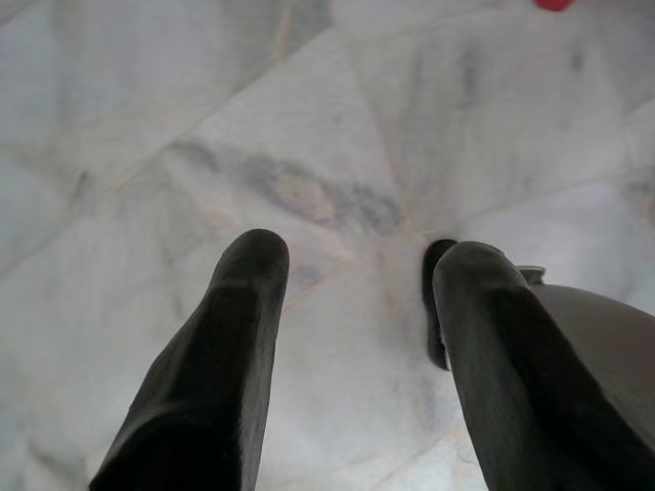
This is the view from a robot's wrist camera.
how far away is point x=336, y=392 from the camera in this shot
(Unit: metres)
0.653 metres
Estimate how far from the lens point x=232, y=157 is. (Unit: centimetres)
66.6 centimetres
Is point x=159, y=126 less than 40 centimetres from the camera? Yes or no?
no
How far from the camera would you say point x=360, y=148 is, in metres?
0.660 metres
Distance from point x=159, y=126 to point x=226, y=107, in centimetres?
11.5 centimetres
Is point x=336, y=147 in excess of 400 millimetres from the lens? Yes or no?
yes
